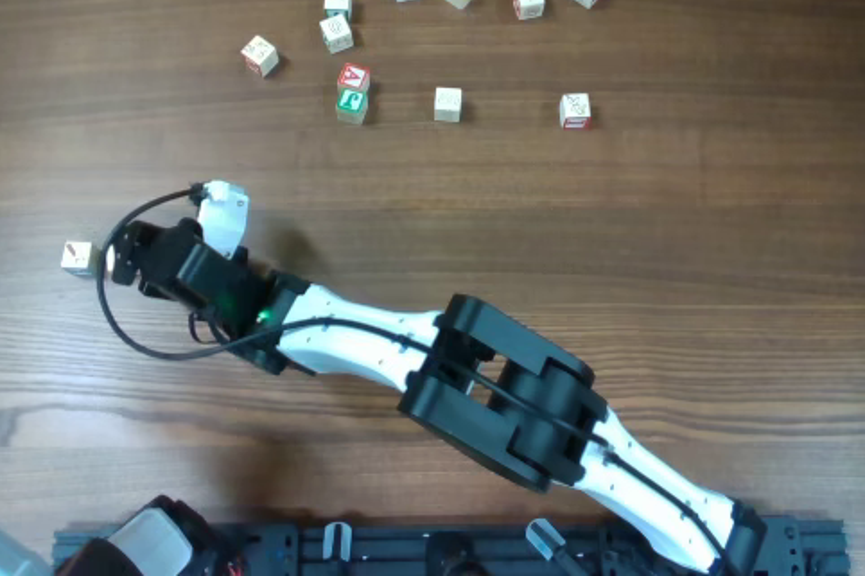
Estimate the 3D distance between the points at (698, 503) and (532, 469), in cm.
19.4
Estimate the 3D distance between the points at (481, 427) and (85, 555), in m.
0.246
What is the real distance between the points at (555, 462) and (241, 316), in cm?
31.7
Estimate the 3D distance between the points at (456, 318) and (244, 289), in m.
0.251
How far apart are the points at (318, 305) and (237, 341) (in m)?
0.105
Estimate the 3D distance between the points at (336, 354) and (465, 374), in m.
0.106
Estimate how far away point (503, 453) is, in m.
0.538
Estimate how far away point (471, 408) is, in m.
0.536
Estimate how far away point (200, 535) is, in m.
0.715
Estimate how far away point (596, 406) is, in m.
0.575
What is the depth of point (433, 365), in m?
0.556
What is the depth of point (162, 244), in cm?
71.9
